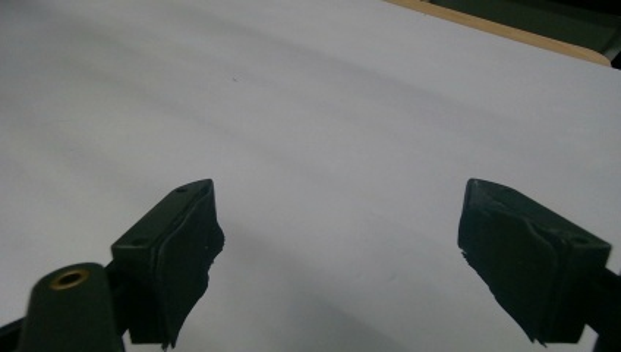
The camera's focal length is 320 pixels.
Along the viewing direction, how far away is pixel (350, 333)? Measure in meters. 0.125
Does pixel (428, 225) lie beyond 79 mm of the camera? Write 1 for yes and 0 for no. 1
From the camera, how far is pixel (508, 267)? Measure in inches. 3.0
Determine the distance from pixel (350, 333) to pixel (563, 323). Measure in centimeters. 7.7
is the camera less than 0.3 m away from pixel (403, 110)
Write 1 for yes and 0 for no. 1
